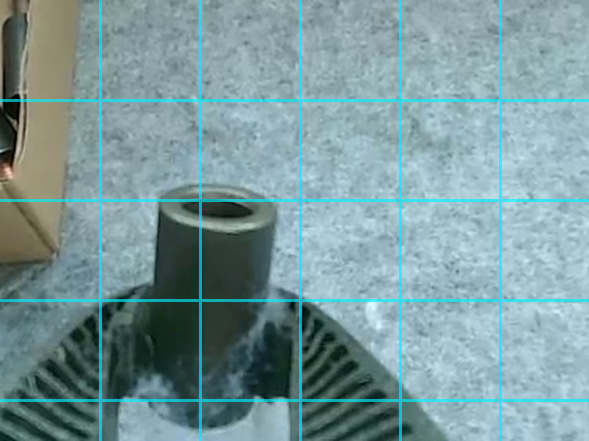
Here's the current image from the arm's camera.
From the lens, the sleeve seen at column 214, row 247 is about 4.2 in away.
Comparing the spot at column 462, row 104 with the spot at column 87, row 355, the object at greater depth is the spot at column 462, row 104.
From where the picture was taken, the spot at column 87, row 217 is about 8.7 in away.
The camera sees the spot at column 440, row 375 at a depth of 8.1 in.
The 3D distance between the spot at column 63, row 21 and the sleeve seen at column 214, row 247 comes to 6.1 in.
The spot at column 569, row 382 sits 8.1 in from the camera.
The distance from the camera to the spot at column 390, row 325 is 8.3 in.
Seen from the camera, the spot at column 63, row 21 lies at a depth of 9.0 in.
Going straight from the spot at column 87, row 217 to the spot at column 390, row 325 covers 3.9 in.
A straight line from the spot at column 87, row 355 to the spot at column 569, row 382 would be 5.8 in long.
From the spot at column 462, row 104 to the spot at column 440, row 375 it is 3.6 in.
